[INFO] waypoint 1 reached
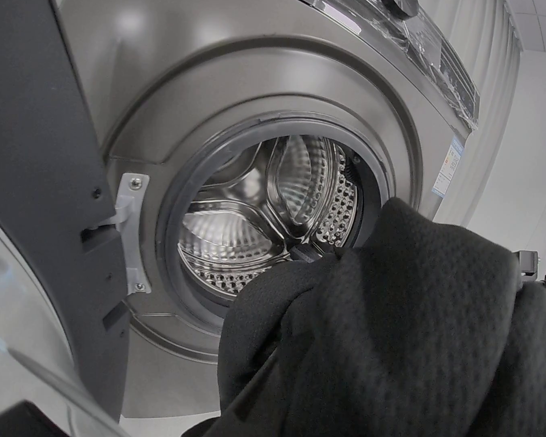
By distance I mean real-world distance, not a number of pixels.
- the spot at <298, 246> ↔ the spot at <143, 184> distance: 48.8 centimeters
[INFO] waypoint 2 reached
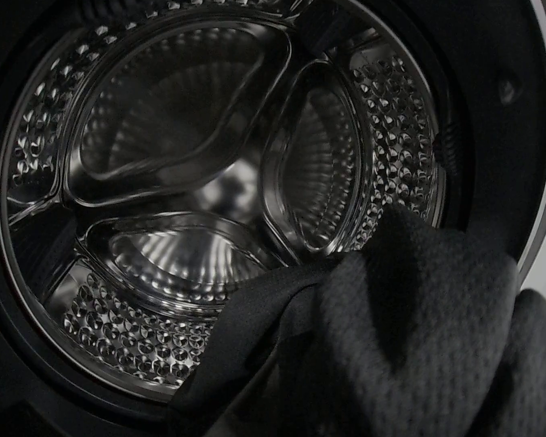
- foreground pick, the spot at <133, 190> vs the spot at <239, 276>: the spot at <133, 190>
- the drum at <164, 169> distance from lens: 28.8 centimeters
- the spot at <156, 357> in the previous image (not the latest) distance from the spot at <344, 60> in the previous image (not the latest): 45.8 centimeters
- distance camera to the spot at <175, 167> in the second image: 29.0 centimeters
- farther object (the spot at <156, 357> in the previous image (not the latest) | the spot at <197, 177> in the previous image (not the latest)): the spot at <156, 357> in the previous image (not the latest)
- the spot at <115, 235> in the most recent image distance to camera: 30.2 centimeters
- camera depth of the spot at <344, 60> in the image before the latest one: 18.6 centimeters
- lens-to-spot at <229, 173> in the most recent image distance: 31.1 centimeters
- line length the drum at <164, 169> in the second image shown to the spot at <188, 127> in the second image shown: 6.9 centimeters
